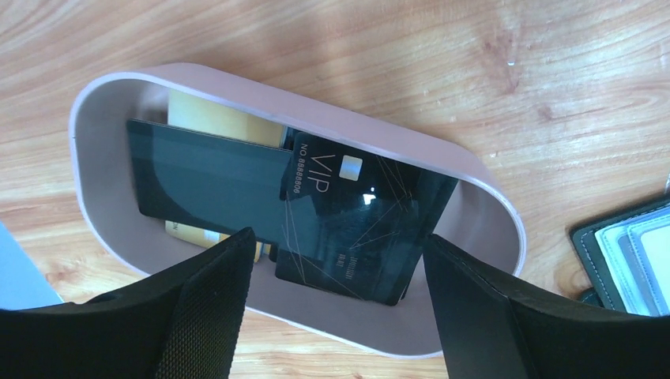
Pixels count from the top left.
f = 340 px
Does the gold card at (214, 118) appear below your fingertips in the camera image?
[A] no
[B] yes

A

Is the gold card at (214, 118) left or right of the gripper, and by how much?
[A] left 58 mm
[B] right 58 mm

A

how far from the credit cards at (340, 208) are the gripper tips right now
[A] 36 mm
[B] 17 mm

B

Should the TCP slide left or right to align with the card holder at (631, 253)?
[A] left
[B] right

B

